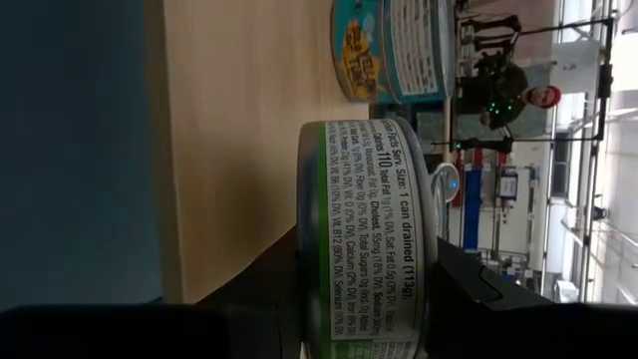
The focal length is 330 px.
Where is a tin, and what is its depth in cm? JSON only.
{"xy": [366, 220], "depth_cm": 7.7}
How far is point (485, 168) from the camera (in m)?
4.161
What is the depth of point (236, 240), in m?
0.133
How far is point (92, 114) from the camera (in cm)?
21.5
